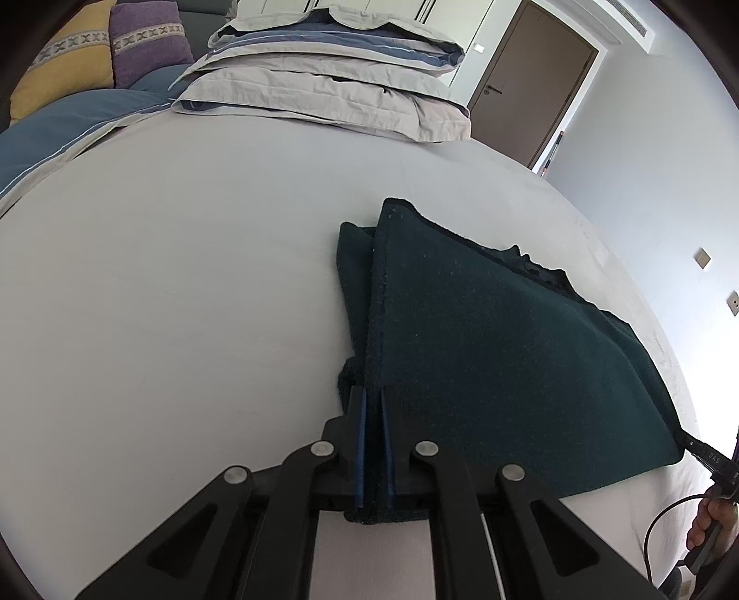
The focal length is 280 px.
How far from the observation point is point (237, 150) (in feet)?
1.01

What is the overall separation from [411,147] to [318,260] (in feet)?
1.59

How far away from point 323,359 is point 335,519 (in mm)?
87

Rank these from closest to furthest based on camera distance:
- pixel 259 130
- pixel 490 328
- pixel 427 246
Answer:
pixel 490 328 → pixel 427 246 → pixel 259 130

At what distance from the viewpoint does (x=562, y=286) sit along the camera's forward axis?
1.053 feet

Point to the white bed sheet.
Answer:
[184, 300]

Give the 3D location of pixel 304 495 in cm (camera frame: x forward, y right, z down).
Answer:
(5.7, -1.6, 4.4)

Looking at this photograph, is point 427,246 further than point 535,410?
Yes

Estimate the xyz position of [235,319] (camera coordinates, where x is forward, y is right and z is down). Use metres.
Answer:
(0.154, -0.081, 0.002)

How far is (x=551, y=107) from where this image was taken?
1.58 meters

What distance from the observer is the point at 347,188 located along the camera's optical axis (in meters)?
0.30

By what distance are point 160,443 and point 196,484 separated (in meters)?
0.03

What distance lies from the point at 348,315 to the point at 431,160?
1.566ft

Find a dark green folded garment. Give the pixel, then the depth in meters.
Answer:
(485, 350), 0.188 meters

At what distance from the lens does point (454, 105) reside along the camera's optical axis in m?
0.49

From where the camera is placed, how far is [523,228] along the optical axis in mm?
437

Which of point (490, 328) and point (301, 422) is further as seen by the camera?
point (490, 328)

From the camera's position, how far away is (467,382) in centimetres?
16.7

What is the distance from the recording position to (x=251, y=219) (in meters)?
0.22

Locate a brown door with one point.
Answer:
(530, 87)
